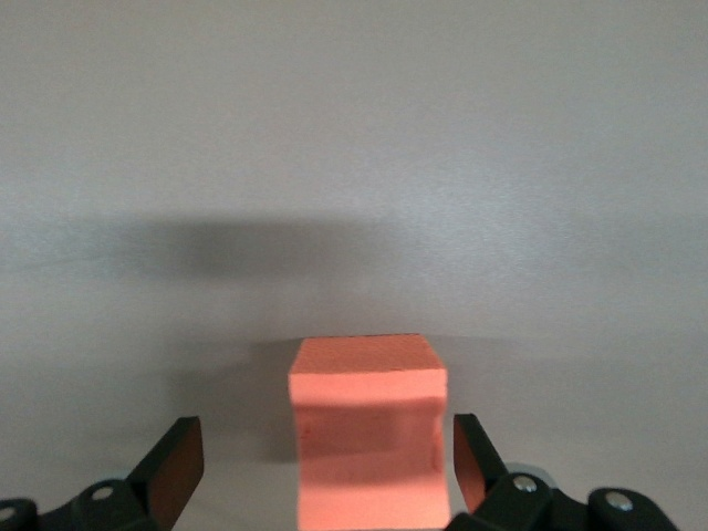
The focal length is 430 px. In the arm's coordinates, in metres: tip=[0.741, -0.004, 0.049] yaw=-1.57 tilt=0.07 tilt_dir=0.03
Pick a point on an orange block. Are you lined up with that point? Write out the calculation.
Orange block: at (368, 431)
Going straight down, the gripper lands at: (328, 423)
Error right in the image ≈ 0.016 m
Error up in the image ≈ -0.003 m
Image right, in the arm's axes = (cos(yaw), sin(yaw)) = (cos(-1.57), sin(-1.57)) = (0.001, -1.000)
Image up, in the arm's axes = (-sin(yaw), cos(yaw)) = (1.000, 0.001)
Move = error right × image right + error up × image up = 0.016 × (0.001, -1.000) + (-0.003) × (1.000, 0.001) = (-0.003, -0.016) m
Goal = tip + move = (0.741, -0.004) + (-0.003, -0.016) = (0.738, -0.020) m
Distance to move = √((-0.003)² + (-0.016)²) = 0.016 m
Lined up (within 0.02 m)? 0.016 < 0.02, so yes
